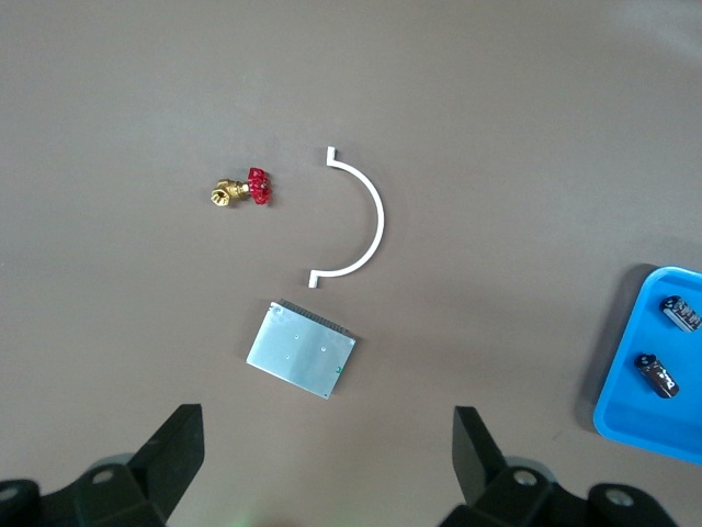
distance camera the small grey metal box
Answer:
60.3 cm
